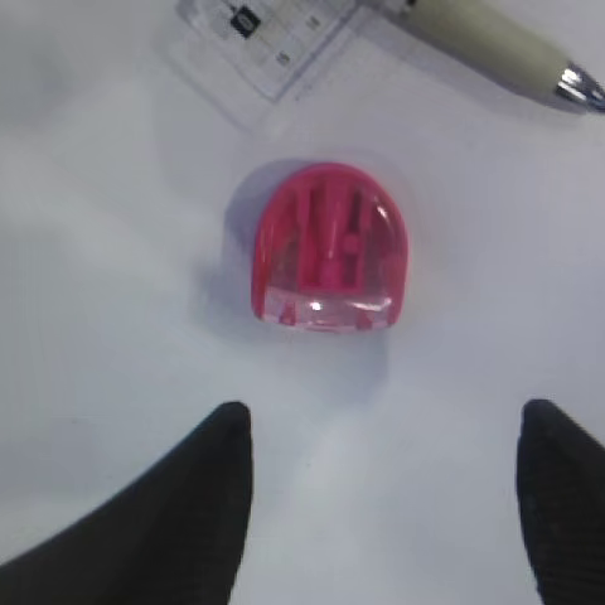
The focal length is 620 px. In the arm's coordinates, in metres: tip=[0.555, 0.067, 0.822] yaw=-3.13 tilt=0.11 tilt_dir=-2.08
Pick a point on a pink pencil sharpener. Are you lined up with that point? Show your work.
Pink pencil sharpener: at (330, 248)
Going straight down, the gripper lands at: (375, 350)
Offset right in the picture ≈ -0.011 m
Offset up in the picture ≈ 0.031 m
Picture right, in the arm's axes = (cos(yaw), sin(yaw)) = (cos(-3.13), sin(-3.13)) = (-1.000, -0.012)
Picture up, in the arm's axes = (-sin(yaw), cos(yaw)) = (0.012, -1.000)
Move = offset right · picture right + offset up · picture up = -0.011 · (-1.000, -0.012) + 0.031 · (0.012, -1.000) = (0.011, -0.031) m
Target = tip + move = (0.555, 0.067) + (0.011, -0.031) = (0.566, 0.036) m
Length of the move = √(0.011² + (-0.031)²) = 0.033 m
Lined up (within 0.02 m)? 0.033 ≥ 0.02, so no
